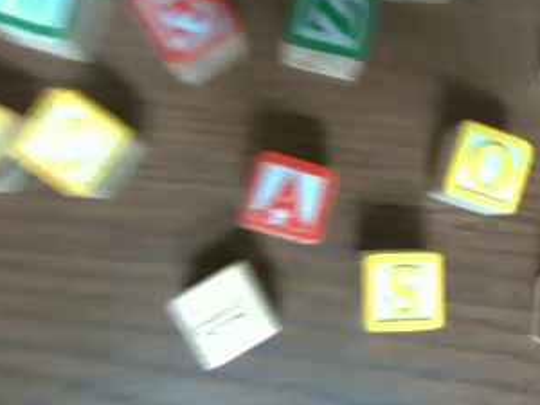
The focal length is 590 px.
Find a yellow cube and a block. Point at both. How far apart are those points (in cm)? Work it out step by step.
Yellow cube: pixel (402, 274), depth: about 22.7 cm
Block: pixel (182, 8), depth: about 21.3 cm
Gap across the image: about 12.8 cm
Depth gap = 22.7 - 21.3 = 1.4 cm
Straight-line distance = sqrt(gap across the image^2 + depth gap^2) = sqrt(12.8^2 + 1.4^2) = 12.9 cm
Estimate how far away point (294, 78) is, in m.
0.250
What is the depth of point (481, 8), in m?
0.258
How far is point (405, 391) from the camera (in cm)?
25.9
